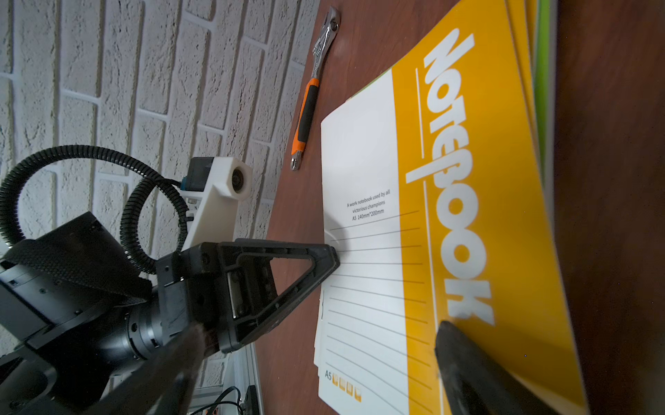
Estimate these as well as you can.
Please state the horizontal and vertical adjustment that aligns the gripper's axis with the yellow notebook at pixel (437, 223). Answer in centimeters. Right: 5.8 centimeters and up: 2.6 centimeters
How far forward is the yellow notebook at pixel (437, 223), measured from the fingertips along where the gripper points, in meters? 0.040 meters
